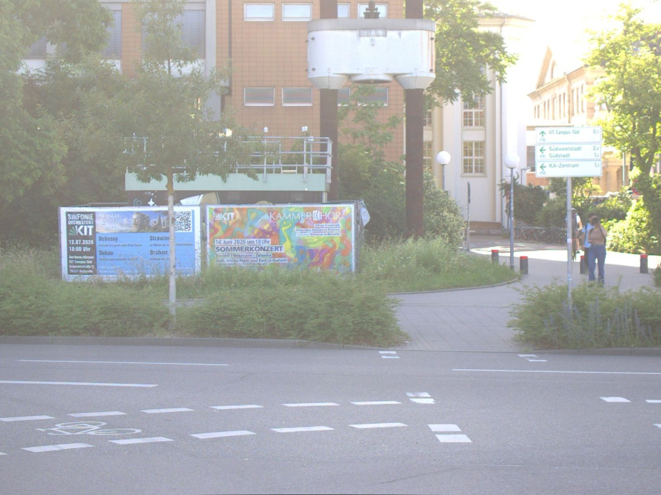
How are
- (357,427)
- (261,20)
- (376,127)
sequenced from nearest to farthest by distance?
(357,427) → (376,127) → (261,20)

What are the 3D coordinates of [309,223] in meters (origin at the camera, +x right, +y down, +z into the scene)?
(-0.49, -0.54, 32.49)

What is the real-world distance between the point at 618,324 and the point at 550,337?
1041 millimetres

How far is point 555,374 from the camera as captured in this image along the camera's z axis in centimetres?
1769

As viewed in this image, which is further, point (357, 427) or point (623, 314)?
point (623, 314)

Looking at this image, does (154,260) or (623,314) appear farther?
(154,260)

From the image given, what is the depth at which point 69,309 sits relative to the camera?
23.0 metres

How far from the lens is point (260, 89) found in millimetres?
60730

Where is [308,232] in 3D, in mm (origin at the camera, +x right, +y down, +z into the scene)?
(-502, -340, 32498)

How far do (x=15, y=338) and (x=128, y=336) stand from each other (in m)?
1.93

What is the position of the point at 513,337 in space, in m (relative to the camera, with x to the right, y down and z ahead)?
(2.96, 1.44, 22.91)

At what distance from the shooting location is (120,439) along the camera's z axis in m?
11.4

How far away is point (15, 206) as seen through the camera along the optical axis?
132 ft

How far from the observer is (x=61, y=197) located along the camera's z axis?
132 feet

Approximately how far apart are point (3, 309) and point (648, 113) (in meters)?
39.5

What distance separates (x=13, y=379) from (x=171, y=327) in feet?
21.4

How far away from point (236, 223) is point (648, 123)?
3255 centimetres

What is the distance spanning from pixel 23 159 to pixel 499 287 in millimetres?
11982

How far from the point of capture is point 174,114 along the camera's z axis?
73.8 feet

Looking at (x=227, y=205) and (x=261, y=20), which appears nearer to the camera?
(x=227, y=205)

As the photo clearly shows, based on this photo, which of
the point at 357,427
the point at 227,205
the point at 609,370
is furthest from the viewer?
the point at 227,205

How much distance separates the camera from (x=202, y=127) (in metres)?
22.3

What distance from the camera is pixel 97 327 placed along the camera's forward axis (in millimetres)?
23115
